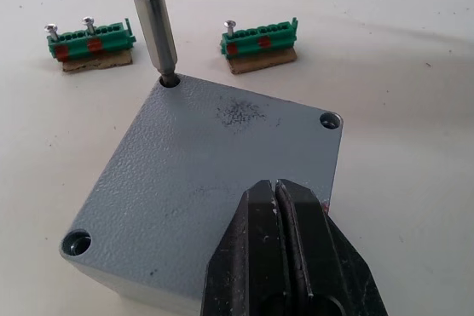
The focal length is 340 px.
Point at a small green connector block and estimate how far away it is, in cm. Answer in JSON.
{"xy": [78, 45], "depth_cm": 19.6}
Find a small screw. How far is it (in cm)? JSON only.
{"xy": [51, 28], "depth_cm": 18.8}
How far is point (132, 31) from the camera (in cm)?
22.2
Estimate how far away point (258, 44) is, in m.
0.205
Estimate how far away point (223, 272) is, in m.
0.065
